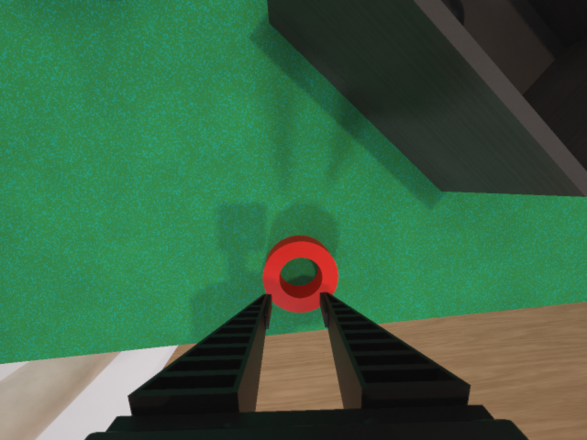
- Find the depth of pixel x=407, y=291. Reply in plain English.
- I'd say 18.0 centimeters.
- i need the depth for pixel x=165, y=54
Reply in plain English.
- 14.2 centimeters, roughly.
- Give me the range from the camera to pixel x=236, y=51. Reply in plain English.
- 14.4 centimeters from the camera.
- What's the range from the camera to pixel x=25, y=256? Reply in plain English.
- Roughly 16.0 centimeters.
- Give the depth of pixel x=177, y=32 relative to the camera. Reply in plain English.
- I'd say 14.0 centimeters.
- How far off is pixel x=570, y=289 from whoever took this picture? Reply in plain English.
- It's about 18.7 centimeters away.
- What is the true 3D distance from pixel x=165, y=54 to pixel x=570, y=289? Reply in plain English.
- approx 38.3 centimeters
- What is the distance between the camera and pixel x=201, y=314? Reply in plain English.
- Close to 17.5 centimeters.
